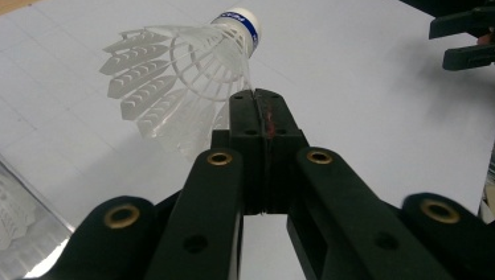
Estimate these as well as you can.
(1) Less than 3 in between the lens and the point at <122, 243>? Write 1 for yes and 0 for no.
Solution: 1
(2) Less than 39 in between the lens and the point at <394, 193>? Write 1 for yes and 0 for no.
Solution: 1
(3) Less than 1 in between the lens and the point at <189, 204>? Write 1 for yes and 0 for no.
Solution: 0
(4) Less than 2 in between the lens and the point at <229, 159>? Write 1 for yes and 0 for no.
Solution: 0
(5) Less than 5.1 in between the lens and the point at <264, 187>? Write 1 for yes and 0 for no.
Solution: 1
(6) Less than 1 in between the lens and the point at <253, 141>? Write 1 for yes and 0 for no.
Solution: 0
